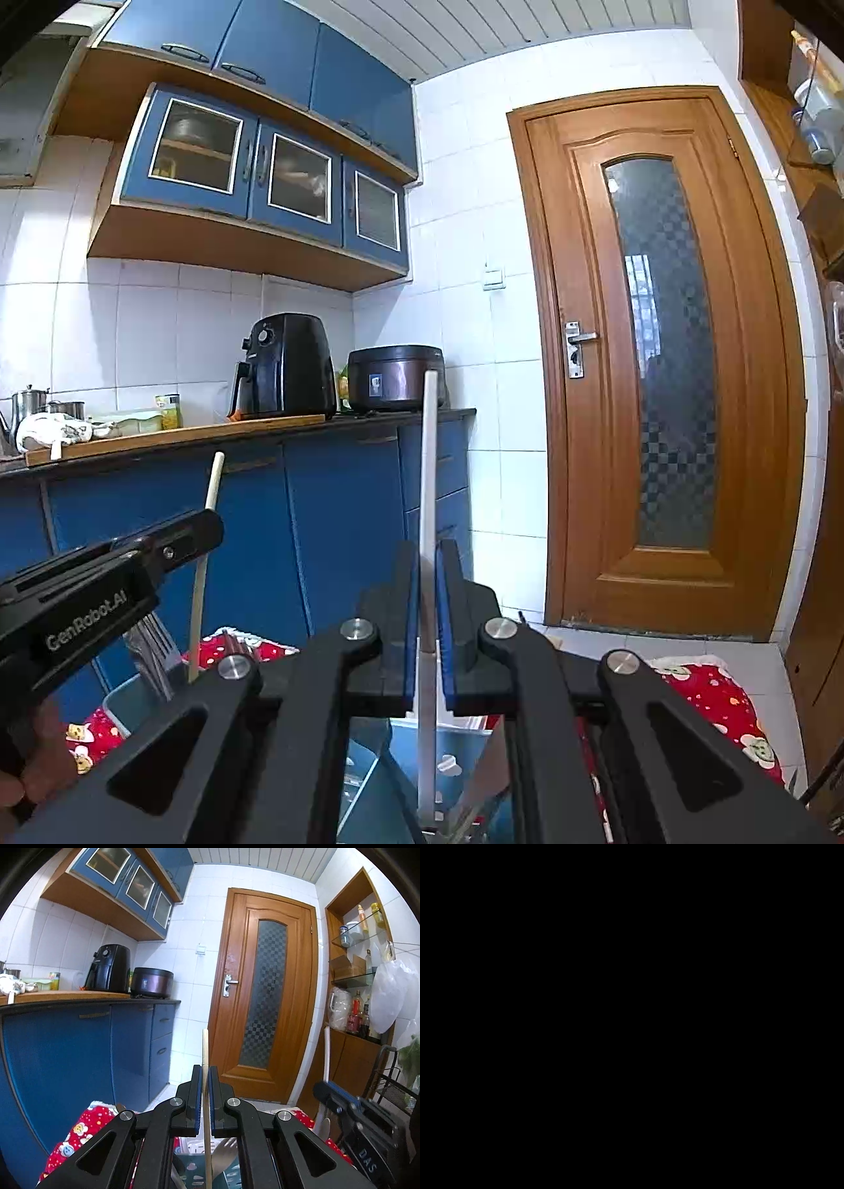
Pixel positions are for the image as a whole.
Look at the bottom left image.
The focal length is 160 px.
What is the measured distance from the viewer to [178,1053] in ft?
4.60

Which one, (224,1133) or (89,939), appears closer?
(224,1133)

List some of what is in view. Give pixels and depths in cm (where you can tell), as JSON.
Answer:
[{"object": "teal holder", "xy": [194, 1170]}, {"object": "wooden door", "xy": [265, 995], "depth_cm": 122.0}, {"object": "black wire rack", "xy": [393, 1083]}, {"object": "white handle", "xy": [326, 1057]}, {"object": "rice cooker", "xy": [152, 982], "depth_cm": 102.4}, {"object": "air fryer", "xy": [109, 968], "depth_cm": 69.6}]

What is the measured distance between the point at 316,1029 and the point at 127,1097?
1.47m

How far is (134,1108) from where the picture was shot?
85.0cm

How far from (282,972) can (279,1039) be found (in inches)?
21.76

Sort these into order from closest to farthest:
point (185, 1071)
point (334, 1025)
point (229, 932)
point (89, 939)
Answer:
point (89, 939), point (334, 1025), point (229, 932), point (185, 1071)

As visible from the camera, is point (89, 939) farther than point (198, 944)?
No

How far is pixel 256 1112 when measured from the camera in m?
0.07

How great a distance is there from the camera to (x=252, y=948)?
1173 millimetres

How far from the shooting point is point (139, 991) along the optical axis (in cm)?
102.6

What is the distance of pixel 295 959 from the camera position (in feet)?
3.67

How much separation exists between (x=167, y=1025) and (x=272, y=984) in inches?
35.20

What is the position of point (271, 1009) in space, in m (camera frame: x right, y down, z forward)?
(0.519, -0.144, 1.229)

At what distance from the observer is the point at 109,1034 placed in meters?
0.58

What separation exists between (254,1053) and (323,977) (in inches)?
35.97

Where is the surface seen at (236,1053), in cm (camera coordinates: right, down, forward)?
(25.0, 21.3, 131.9)

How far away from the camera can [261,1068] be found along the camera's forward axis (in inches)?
51.64
